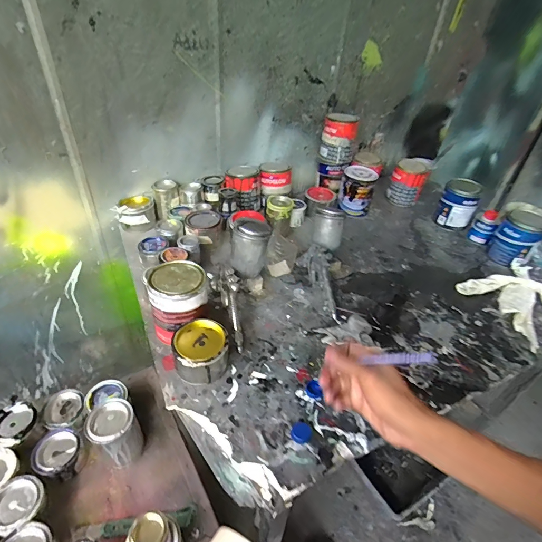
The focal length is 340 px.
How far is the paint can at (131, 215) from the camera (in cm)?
99.9
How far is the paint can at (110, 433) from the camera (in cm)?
58.8
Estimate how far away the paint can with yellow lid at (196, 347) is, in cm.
63.2
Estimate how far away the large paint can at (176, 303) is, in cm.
67.1
